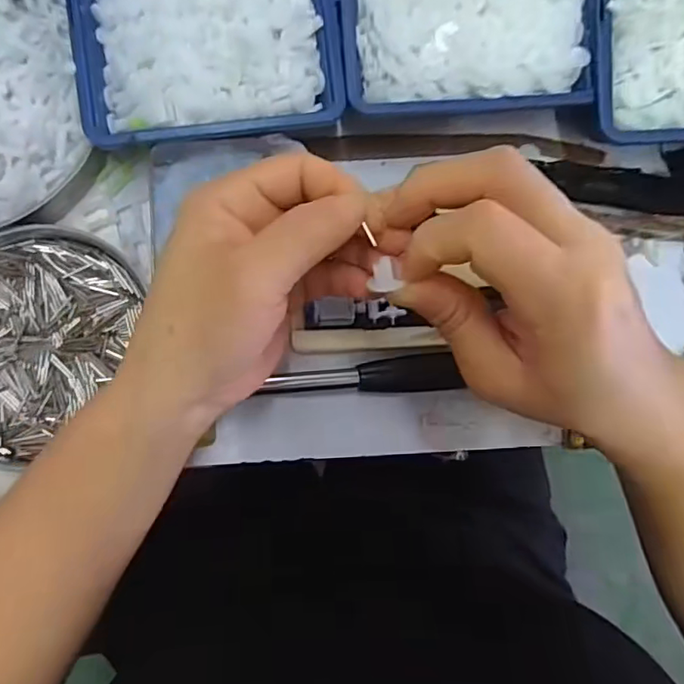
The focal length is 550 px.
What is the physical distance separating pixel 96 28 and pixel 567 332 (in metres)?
0.287

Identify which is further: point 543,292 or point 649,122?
point 649,122

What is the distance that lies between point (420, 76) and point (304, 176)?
5.77 inches

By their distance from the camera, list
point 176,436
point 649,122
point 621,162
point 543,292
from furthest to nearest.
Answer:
1. point 621,162
2. point 649,122
3. point 176,436
4. point 543,292

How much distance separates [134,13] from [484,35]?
192 mm

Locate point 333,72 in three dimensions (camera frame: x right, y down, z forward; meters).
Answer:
(-0.006, -0.149, 0.298)

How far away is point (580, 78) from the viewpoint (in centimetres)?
32.1

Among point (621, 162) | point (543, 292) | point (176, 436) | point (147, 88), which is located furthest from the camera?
point (621, 162)

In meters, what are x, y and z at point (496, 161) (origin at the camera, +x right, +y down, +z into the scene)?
(0.048, -0.058, 0.181)

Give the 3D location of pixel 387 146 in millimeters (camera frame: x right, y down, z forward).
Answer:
(27, -128, 356)

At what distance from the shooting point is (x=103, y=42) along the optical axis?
28.5cm

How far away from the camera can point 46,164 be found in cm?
29.0

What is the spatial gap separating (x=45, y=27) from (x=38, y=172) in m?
0.085

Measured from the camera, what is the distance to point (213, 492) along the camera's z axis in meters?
0.394

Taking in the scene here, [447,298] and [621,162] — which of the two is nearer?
[447,298]

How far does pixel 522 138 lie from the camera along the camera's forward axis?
367mm

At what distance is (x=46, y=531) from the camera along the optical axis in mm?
211

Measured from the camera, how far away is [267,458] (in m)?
0.320

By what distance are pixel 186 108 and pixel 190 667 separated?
35.2 centimetres

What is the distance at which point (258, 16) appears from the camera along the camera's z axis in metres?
0.288

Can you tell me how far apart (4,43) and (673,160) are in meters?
0.412

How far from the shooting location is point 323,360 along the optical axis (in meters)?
0.329

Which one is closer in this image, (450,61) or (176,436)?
(176,436)
